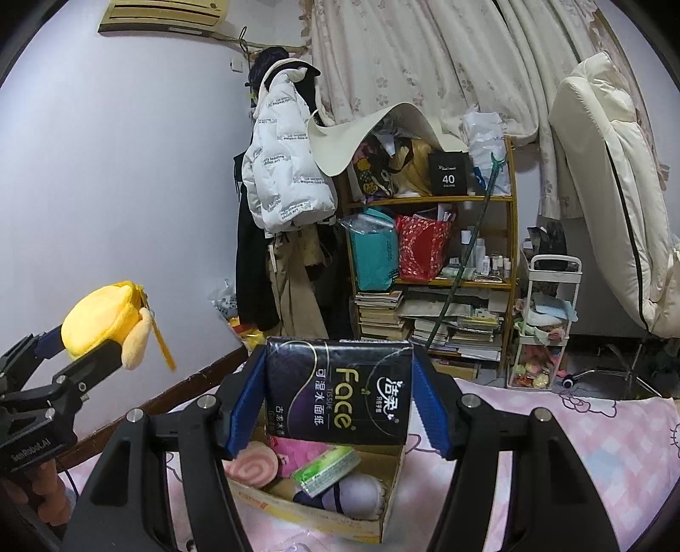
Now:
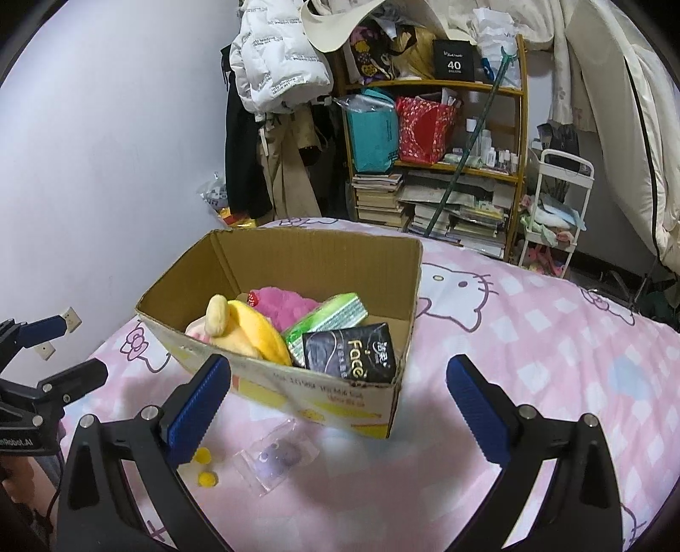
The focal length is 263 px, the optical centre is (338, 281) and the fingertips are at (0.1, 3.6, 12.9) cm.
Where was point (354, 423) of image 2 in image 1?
[355, 535]
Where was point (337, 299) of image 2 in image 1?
[337, 450]
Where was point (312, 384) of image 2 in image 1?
[323, 516]
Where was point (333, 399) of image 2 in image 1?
[339, 524]
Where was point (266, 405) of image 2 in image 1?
[285, 520]
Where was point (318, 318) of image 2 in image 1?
[324, 465]
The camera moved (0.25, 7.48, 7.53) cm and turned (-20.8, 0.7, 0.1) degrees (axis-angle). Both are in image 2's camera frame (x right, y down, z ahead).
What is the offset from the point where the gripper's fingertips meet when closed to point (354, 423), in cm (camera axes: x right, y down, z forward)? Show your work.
Same point in image 1: (355, 535)
Lens distortion: too large to triangulate
Estimated depth ~ 17.8 cm
Right of the camera ~ 1.2 cm
Down from the camera ~ 10.7 cm
Offset = (right, down, depth) - fingertips = (1.2, 10.7, 17.8) - (0.1, 3.6, 12.9) = (1.1, 7.1, 4.9) cm
Between the fingers? no
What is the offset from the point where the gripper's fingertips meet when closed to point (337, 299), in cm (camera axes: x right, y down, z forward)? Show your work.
Same point in image 1: (337, 450)
Lens distortion: too large to triangulate
Estimated depth ~ 22.5 cm
Right of the camera = (x - centre x) * depth / focal length = (337 - 338) * 22.5 / 263 = -0.1 cm
Down from the camera = (y - centre y) * depth / focal length = (299 - 281) * 22.5 / 263 = 1.5 cm
Offset = (right, down, depth) - fingertips = (-0.1, 1.5, 22.5) - (0.1, 3.6, 12.9) = (-0.2, -2.1, 9.6) cm
Between the fingers? no
